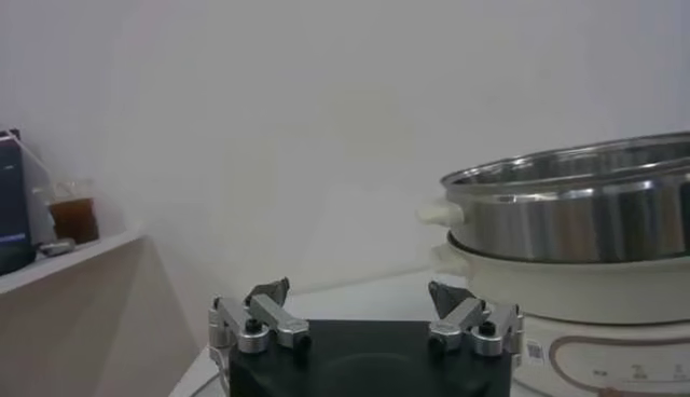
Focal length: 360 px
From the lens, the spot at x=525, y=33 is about 69 centimeters away.
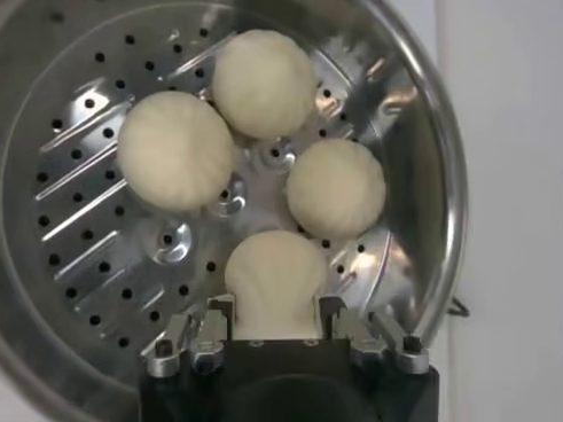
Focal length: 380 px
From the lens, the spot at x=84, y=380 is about 21 centimeters away.
